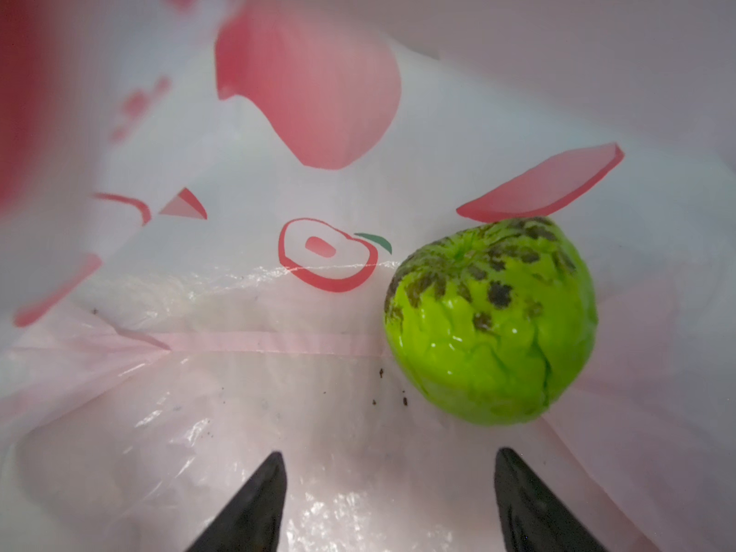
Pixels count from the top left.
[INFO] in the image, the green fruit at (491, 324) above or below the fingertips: above
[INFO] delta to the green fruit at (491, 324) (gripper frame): right: 3 cm, up: 3 cm, forward: 2 cm
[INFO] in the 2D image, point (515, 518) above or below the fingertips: below
